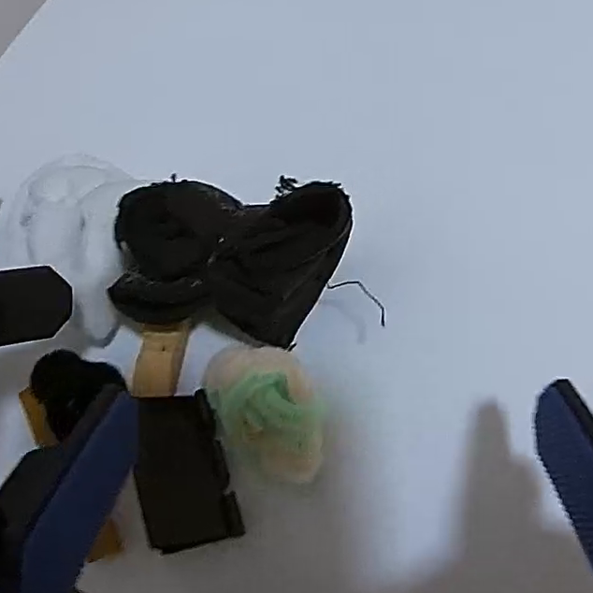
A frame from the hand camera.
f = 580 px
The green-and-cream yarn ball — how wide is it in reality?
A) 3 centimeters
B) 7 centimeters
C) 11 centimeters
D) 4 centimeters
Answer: A
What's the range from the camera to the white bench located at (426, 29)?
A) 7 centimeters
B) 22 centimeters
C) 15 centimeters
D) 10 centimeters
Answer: B
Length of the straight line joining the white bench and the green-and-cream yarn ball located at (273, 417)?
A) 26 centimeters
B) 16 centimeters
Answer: B
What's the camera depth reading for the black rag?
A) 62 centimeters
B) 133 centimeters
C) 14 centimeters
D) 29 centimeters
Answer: C
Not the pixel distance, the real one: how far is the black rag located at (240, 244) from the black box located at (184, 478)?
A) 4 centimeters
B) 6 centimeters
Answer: B
